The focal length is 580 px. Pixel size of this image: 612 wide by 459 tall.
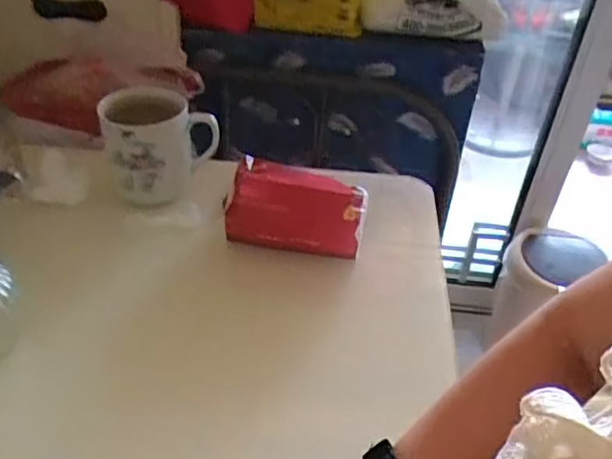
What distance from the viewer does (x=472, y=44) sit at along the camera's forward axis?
104.6 cm

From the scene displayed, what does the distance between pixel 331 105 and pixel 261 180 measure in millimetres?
523

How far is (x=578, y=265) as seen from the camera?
4.360ft

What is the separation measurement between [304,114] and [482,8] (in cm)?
37.8

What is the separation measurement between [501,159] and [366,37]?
129.6 centimetres

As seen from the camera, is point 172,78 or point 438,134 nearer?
point 172,78

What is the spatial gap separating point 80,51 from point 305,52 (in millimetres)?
425

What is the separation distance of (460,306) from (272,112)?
74.7 centimetres

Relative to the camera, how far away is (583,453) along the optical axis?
19.7 centimetres

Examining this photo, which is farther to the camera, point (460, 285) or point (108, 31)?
point (460, 285)

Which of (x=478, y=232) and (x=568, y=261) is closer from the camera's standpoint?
(x=568, y=261)

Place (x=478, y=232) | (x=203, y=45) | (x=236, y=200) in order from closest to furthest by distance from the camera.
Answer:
(x=236, y=200), (x=203, y=45), (x=478, y=232)

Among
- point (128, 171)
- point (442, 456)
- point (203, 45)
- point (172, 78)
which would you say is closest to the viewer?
point (442, 456)

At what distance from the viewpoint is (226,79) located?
3.852ft

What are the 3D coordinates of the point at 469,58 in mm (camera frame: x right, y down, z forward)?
(291, -305, 1039)

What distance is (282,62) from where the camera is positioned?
1073mm

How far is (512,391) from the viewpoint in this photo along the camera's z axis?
346 millimetres

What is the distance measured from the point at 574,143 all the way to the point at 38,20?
1085 millimetres

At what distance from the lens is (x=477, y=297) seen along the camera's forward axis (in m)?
1.552

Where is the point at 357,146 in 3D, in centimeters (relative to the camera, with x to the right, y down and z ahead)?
(10.6, -17.2, 121.0)

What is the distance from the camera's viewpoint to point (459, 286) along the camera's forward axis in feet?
5.060

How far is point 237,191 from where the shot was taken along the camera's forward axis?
25.70 inches

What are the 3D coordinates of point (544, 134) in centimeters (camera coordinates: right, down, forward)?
(46.7, -18.6, 114.2)
